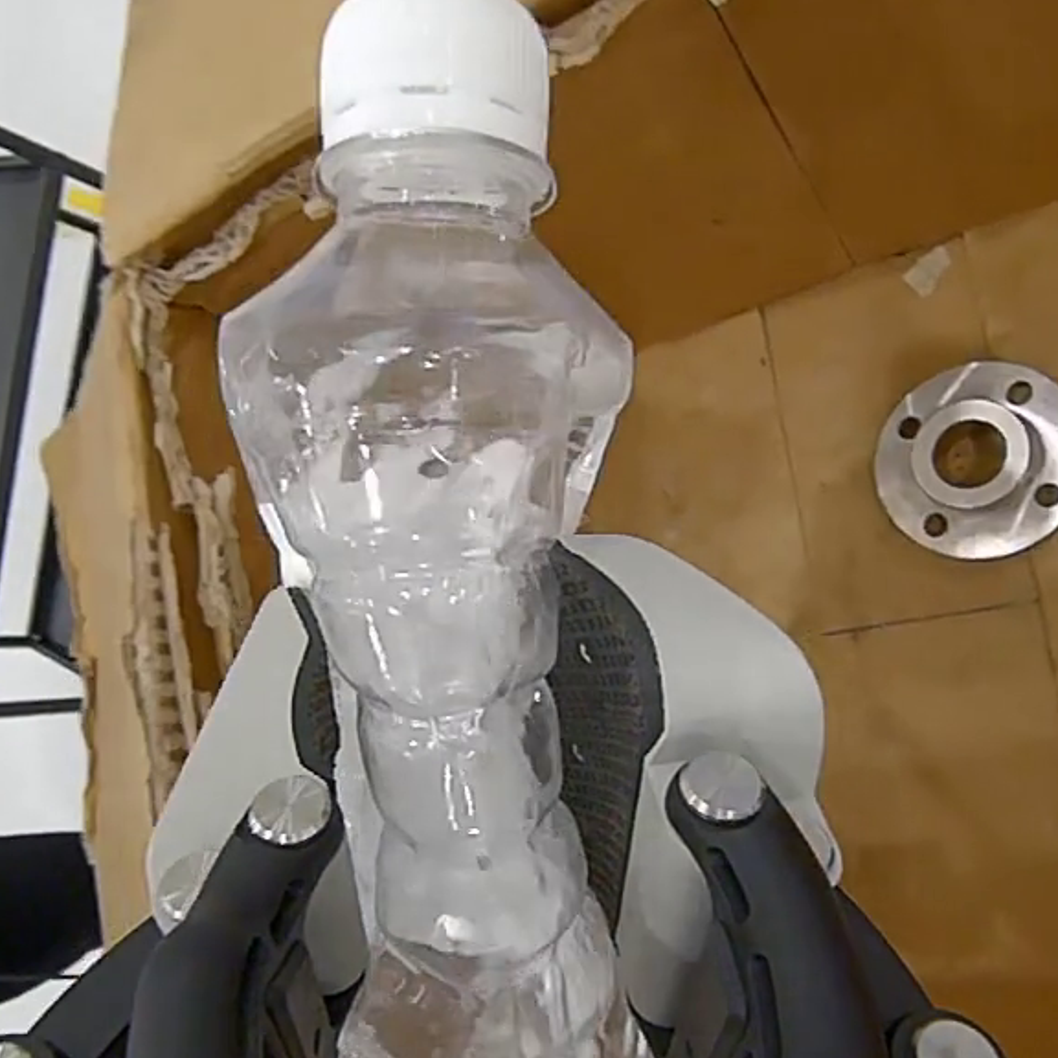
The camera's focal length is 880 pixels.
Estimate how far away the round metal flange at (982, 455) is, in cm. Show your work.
Physical span ≈ 5.7 cm
Endpoints: (982, 360), (982, 559)
Apparent span = 559 - 360 = 199 px
Distance = focal length * physical span / apparent span = 880 * 5.7 / 199 = 25.2 cm
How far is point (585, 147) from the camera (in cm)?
19.8
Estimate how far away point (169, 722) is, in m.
0.215
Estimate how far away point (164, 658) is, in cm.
21.7
